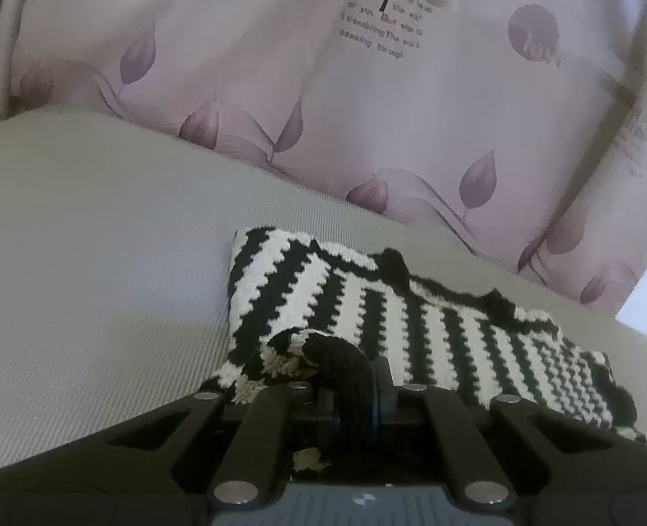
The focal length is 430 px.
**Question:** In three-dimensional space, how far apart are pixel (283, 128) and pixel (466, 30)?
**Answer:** 26 cm.

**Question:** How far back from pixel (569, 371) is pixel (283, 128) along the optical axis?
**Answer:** 14 cm.

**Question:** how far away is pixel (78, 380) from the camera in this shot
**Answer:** 21 cm.

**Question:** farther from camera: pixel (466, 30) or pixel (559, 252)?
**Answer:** Pixel (559, 252).

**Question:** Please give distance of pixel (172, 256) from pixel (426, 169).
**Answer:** 37 cm.

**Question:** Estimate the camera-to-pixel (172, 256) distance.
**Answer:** 34 cm.

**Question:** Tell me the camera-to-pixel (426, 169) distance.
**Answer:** 56 cm.

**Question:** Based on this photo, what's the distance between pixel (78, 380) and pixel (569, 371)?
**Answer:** 44 cm.

